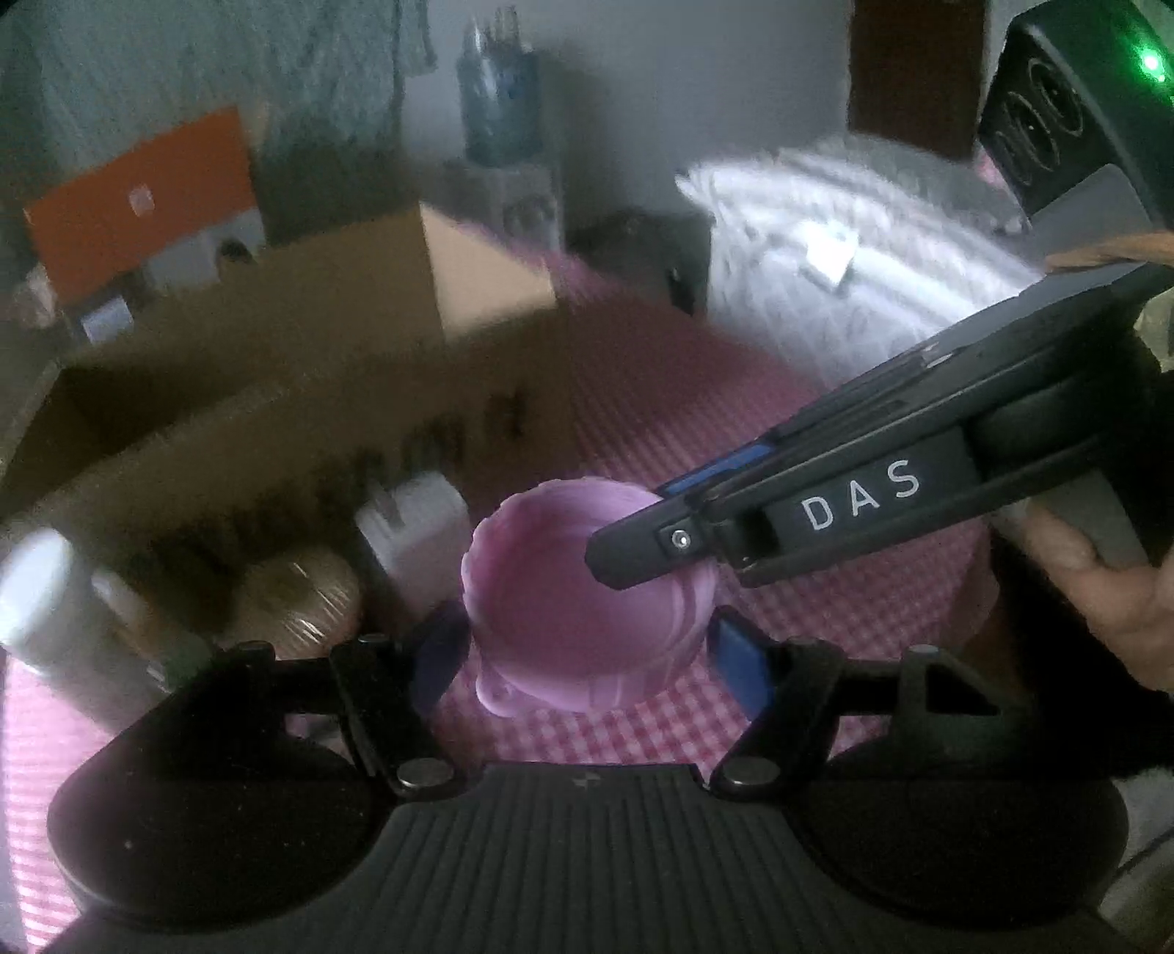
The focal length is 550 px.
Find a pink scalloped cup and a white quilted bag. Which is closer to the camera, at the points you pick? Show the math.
Pink scalloped cup: pixel (588, 617), depth ~ 15.2 cm
White quilted bag: pixel (844, 279), depth ~ 54.5 cm
Comparison: 15.2 < 54.5
Answer: pink scalloped cup
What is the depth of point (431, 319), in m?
0.405
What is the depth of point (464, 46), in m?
1.212
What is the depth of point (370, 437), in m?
0.208
